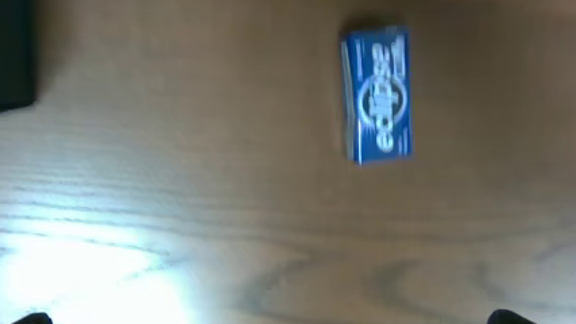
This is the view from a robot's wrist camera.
<question>Is pixel (536,74) farther from the camera than pixel (118,166)?</question>
<answer>Yes</answer>
<question>How much distance separates the camera from pixel (475,50)?</question>
<answer>29.8 cm</answer>
<question>distance from camera to pixel (557,209)?</question>
<answer>33.6 cm</answer>
<question>Pixel (37,159) and pixel (552,195): which is further from the camera?</question>
<answer>Pixel (552,195)</answer>
<question>Report the depth value at pixel (378,223).</question>
<answer>30.4 cm</answer>
<question>Please estimate how far pixel (118,166) lies from pixel (557,209).</question>
<answer>31.5 cm</answer>
